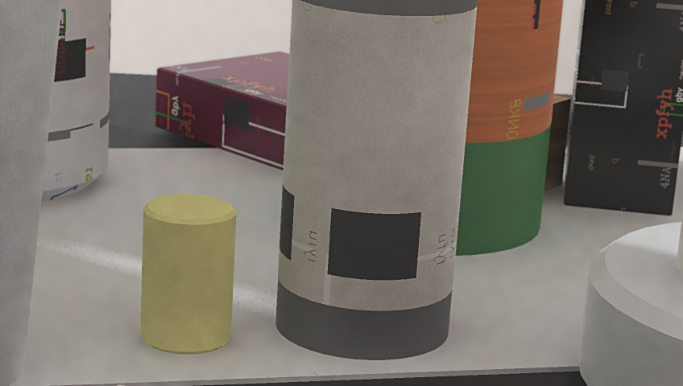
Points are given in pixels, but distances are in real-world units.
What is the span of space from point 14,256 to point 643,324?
0.160 m

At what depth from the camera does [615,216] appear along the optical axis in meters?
0.596

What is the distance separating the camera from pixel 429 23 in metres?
0.422

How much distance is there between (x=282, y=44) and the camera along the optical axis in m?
3.335

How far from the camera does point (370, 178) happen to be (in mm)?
431

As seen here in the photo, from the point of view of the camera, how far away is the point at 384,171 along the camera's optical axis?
43.1cm

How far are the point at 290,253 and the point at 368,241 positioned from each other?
2.7cm

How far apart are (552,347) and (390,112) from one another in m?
0.092

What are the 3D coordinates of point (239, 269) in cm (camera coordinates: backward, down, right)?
(-51.3, 2.5, -3.3)

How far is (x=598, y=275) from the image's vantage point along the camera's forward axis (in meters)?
0.429

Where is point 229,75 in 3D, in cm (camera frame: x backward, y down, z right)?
(-66.8, -5.0, -4.7)

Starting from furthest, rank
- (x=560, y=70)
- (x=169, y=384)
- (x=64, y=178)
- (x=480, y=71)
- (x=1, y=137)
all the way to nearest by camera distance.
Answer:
1. (x=560, y=70)
2. (x=64, y=178)
3. (x=480, y=71)
4. (x=169, y=384)
5. (x=1, y=137)

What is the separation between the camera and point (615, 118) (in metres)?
0.593

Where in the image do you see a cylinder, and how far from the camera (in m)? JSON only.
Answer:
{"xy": [188, 273], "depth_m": 0.435}

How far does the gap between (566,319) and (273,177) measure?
0.169 m

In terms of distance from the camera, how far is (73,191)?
0.579 metres

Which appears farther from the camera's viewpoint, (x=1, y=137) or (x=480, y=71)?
(x=480, y=71)

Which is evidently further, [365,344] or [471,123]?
[471,123]
